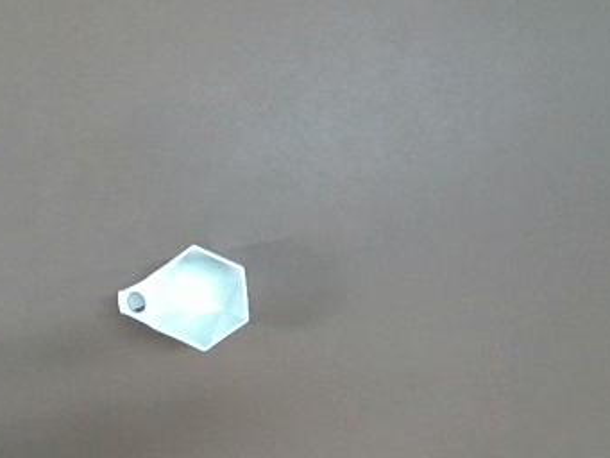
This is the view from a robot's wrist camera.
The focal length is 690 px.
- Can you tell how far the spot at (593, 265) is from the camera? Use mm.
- 685 millimeters.
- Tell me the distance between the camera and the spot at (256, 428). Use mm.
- 669 millimeters.
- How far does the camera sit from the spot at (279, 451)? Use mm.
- 672 millimeters.
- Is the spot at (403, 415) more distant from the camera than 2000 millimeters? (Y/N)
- N.
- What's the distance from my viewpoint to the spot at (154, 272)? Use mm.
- 660 millimeters.
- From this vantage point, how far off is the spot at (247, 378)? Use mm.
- 667 millimeters.
